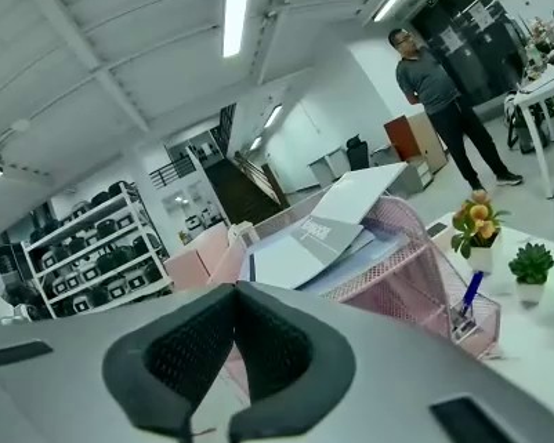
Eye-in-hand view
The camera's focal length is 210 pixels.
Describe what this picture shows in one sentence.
A tilted wide-angle view past a dark gripper shows a pink mesh organizer holding papers on a white table, with two small potted plants beside it and shelves, a staircase and a standing person in the background.
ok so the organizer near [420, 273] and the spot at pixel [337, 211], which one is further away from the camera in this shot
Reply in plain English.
For the organizer near [420, 273] versus the spot at pixel [337, 211], the deeper object is the spot at pixel [337, 211].
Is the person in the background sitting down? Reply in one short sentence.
No, the person is standing.
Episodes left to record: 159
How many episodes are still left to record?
159 episodes
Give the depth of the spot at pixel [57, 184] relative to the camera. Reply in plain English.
The depth of the spot at pixel [57, 184] is 2.26 m.
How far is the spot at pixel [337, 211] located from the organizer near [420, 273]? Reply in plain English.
The segment joining the spot at pixel [337, 211] and the organizer near [420, 273] has a length of 0.14 m.
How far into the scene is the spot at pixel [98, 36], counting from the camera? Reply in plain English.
Seen from the camera, the spot at pixel [98, 36] lies at a depth of 0.88 m.
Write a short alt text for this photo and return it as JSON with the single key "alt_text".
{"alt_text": "Tilted view past dark gripper fingers of a pink mesh desk organizer, small potted plants and a person standing in a large white room"}
